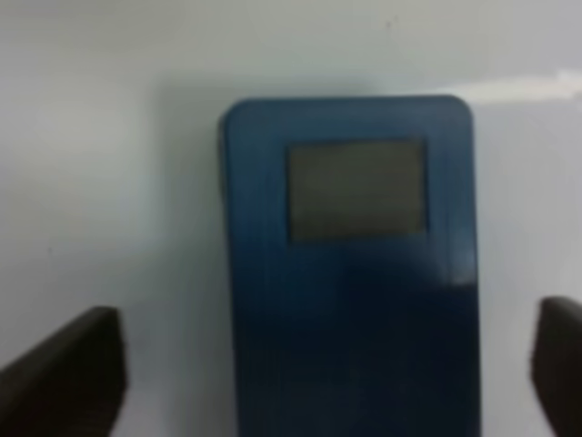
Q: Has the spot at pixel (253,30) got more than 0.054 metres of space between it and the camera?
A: Yes.
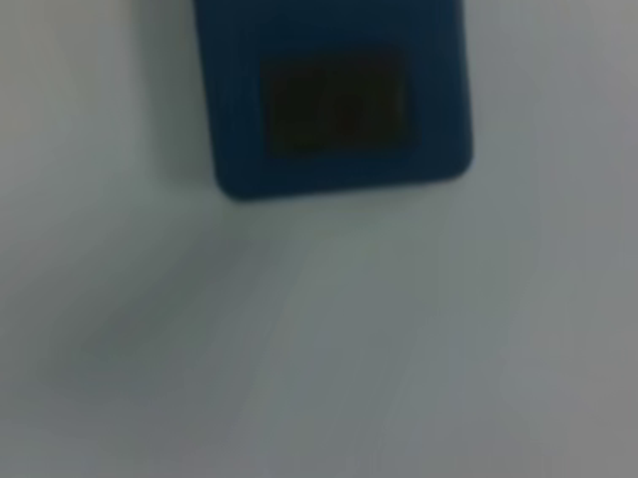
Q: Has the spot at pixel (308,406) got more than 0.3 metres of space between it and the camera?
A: No.
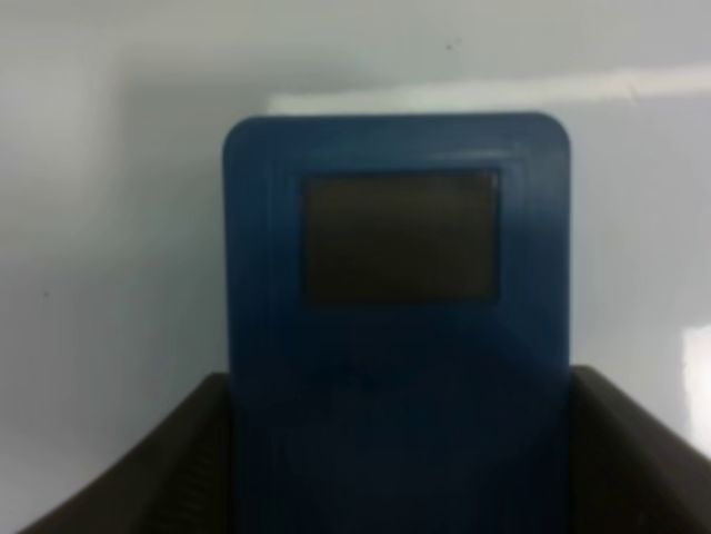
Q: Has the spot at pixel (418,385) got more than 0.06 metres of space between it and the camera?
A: Yes.
